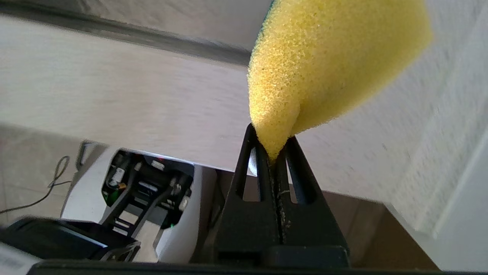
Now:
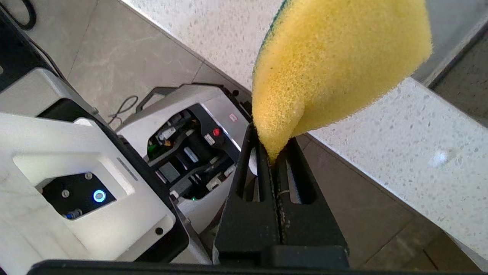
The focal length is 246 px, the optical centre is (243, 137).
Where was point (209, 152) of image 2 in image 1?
[165, 177]
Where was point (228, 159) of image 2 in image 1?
[189, 176]
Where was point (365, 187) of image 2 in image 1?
hidden
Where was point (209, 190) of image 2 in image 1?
[182, 211]
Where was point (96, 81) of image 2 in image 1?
[31, 155]
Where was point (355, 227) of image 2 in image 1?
hidden
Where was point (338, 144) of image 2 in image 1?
[174, 150]
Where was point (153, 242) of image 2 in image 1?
out of view
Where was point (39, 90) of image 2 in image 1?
out of view
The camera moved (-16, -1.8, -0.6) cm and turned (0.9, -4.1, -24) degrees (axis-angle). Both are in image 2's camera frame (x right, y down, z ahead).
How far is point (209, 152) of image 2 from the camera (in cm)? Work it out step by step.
Match in image 1: (165, 177)
Lens distortion: small
With the camera's turn undone = (165, 177) rotated by (-0.9, 4.1, 24) degrees = (173, 149)
Shift in x = 173 - 209 = -36 px
Pixels from centre = 173 - 243 = -70 px
Depth = (focal length * move right - pixels from centre * move ahead) / shift = (246 * (-16) - (-70) * (-0.6)) / (-36) = (-3936 - 42) / (-36) = -3978 / (-36) = 110.5 cm
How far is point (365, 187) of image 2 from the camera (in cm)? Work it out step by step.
Match in image 1: hidden, so can't triangulate
Depth ~ 115.9 cm
